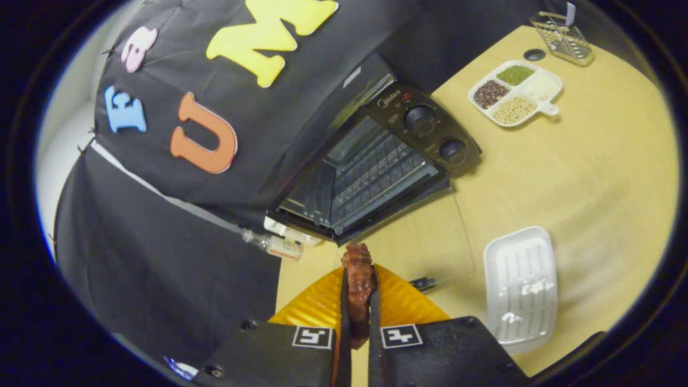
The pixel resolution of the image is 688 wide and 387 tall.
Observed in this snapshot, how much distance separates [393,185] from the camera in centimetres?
36.1

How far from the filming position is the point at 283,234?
516mm

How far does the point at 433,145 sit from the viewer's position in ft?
0.835

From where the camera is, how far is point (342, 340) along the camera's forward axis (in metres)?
0.065

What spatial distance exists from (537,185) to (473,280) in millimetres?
160

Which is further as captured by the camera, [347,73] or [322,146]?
[347,73]

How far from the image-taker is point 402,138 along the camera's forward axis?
250 mm

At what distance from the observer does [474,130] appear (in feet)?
1.052

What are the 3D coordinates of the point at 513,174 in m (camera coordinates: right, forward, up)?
(0.230, 0.228, 0.026)

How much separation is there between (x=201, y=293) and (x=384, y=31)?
4.017 ft

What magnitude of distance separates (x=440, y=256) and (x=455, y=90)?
41.8cm

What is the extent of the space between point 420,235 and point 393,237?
0.197 ft

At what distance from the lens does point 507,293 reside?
0.157 m

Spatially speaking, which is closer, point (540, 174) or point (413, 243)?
point (540, 174)

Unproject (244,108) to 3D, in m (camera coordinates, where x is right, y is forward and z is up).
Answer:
(-0.316, 0.576, 0.296)

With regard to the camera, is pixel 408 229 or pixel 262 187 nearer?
pixel 408 229

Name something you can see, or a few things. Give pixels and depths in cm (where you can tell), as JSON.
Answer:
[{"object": "open toaster oven", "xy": [374, 165], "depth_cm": 43.5}, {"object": "white tray", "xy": [522, 283], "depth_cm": 14.8}, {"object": "table", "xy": [596, 159]}]

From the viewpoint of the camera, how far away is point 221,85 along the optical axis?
0.513 meters
